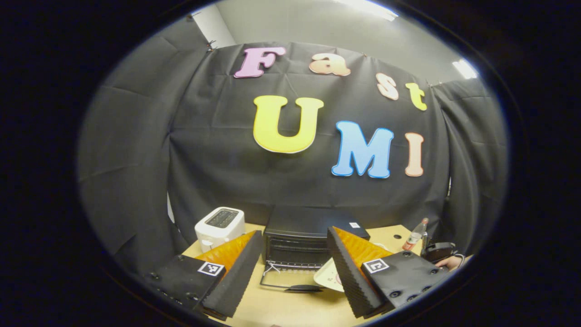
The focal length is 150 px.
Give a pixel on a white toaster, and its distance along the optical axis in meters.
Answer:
(220, 226), 0.409 meters

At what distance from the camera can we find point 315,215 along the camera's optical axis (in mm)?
531

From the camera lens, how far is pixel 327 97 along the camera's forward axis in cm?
67.1

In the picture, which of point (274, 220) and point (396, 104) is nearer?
point (274, 220)

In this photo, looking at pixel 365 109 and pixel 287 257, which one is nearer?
pixel 287 257

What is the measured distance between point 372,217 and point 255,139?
2.668ft

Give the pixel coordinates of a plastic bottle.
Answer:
[416,236]

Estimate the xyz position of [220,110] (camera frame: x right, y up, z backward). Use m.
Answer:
(-0.381, 0.346, -0.670)

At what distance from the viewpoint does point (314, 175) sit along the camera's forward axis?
695 millimetres

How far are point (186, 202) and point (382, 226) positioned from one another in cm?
119.9

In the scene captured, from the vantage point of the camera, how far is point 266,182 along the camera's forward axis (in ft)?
2.306

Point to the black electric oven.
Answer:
(313, 229)

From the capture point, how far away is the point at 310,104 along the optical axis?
667 mm

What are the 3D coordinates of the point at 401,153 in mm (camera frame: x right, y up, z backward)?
(648, 86, -670)

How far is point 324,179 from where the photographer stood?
0.695 meters

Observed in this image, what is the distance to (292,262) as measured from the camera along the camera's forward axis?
0.411 metres

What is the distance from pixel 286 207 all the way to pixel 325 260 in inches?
11.54

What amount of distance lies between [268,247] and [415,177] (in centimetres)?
92.9

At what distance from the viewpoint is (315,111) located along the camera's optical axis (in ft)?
2.190
